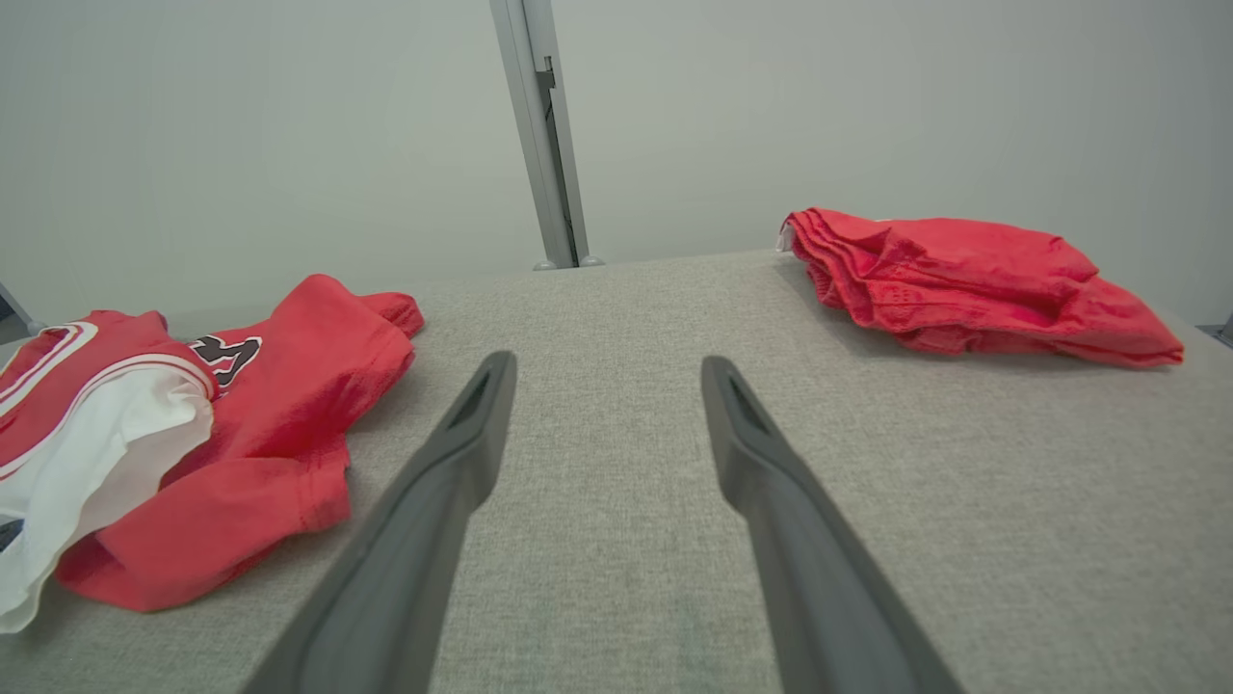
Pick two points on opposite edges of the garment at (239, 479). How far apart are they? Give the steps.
Physical span ~ 15.8 cm
Edge pixels: (164, 607), (350, 292)
Apparent span = sqrt((350 - 164)**2 + (607 - 292)**2) = 366 px
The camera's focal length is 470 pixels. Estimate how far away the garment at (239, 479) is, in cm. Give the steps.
Distance = focal length * physical span / apparent span = 470 * 15.8 / 366 = 20.3 cm
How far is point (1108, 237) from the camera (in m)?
0.606
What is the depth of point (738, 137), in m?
0.572
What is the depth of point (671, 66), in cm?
53.4
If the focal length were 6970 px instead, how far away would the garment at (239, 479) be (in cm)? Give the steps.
Distance = focal length * physical span / apparent span = 6970 * 15.8 / 366 = 300.9 cm
